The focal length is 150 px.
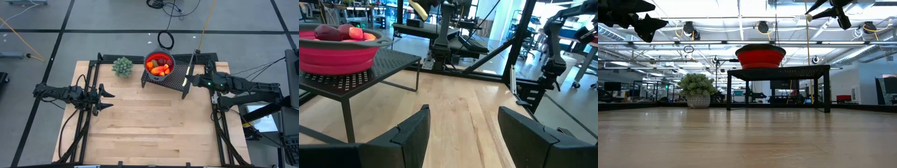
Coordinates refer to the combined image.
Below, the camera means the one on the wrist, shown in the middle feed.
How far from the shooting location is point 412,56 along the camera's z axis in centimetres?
52.5

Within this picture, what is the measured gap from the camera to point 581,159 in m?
0.046

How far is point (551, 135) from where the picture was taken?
65mm

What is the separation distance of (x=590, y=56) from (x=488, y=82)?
391.7cm

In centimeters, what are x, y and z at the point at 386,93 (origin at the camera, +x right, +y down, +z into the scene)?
(-22.4, 2.8, 53.5)

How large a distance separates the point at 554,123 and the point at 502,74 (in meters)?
1.730

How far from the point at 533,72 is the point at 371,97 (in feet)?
12.005

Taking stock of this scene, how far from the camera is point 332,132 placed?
0.348 meters

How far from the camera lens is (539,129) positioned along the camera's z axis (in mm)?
70

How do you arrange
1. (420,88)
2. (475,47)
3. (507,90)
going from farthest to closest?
(475,47) → (507,90) → (420,88)

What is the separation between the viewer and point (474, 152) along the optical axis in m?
0.361

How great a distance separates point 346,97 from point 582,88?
4552 mm

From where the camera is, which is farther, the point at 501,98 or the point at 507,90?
the point at 507,90

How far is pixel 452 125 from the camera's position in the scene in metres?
0.437

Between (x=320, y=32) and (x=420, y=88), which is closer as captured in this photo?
(x=320, y=32)

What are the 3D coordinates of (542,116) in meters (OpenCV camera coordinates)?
(1.315, 0.437, 2.123)

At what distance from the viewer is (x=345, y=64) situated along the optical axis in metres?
0.292
